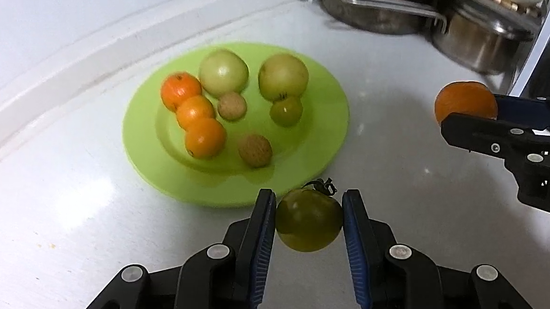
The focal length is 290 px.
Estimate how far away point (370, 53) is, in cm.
39.6
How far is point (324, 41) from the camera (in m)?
0.406
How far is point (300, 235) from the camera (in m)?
0.111
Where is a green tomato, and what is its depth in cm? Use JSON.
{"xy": [287, 111], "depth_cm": 26.1}
